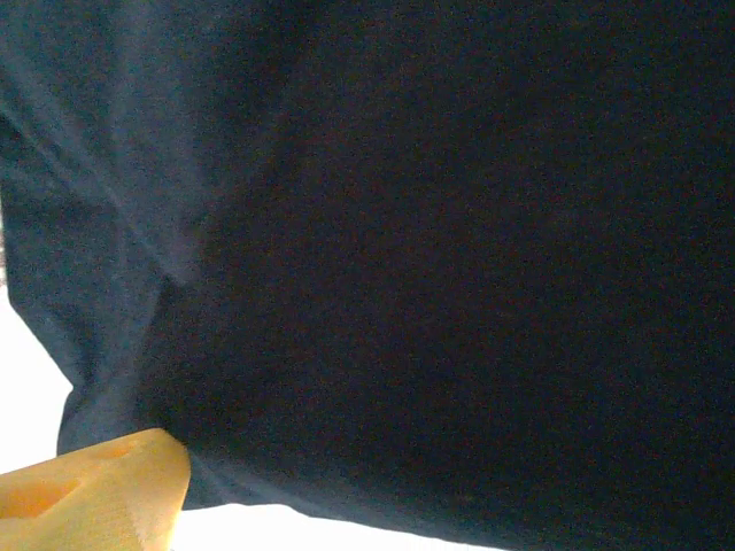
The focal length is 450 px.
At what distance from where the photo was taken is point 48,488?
71mm

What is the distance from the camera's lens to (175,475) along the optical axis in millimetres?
88

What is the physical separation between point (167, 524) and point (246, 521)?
0.111 metres

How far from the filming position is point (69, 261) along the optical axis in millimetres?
178

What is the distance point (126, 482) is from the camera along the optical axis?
7.2 centimetres

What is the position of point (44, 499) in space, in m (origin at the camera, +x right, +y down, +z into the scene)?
(-0.053, 0.036, 0.071)

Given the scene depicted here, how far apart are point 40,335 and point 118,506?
5.78 inches

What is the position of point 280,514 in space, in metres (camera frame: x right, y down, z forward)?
(-0.035, 0.092, 0.171)

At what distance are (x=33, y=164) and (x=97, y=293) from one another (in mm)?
62

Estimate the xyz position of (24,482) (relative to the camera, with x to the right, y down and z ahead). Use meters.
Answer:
(-0.054, 0.033, 0.070)

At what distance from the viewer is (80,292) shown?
0.582ft

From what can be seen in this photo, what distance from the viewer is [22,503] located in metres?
0.070

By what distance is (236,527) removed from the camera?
18.6 centimetres

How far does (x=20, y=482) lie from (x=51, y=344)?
134 millimetres

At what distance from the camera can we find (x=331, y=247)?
9.8cm

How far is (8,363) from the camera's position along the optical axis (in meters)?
0.327
